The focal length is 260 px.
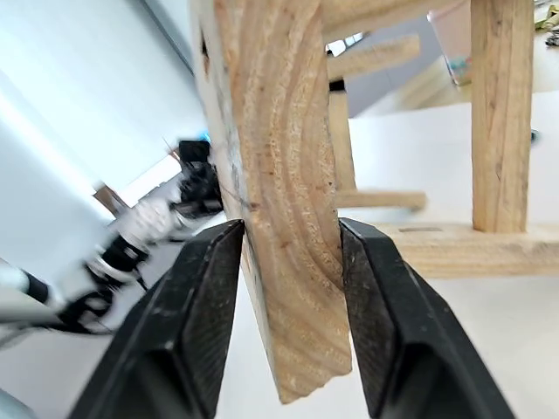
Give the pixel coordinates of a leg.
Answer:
(503,114)

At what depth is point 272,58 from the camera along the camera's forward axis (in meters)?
0.08

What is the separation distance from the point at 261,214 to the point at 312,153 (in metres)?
0.03

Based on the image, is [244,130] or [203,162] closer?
[244,130]

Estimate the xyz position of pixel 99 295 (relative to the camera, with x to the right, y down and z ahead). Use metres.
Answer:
(-0.272, 0.112, 0.390)

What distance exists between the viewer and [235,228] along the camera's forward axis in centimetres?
8.7

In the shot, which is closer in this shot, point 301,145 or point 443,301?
point 443,301

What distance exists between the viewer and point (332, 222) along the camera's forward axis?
0.09m

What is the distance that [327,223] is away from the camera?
0.295 feet

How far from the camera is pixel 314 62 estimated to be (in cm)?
8.0

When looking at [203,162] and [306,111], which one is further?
[203,162]

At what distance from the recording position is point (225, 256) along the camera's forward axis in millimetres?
75

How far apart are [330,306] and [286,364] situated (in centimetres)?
2.9

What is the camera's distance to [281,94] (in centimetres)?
8.0

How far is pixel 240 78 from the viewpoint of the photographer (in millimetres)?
78

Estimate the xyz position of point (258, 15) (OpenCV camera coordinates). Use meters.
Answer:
(-0.007, -0.058, 0.075)

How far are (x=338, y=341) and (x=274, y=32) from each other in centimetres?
10.7
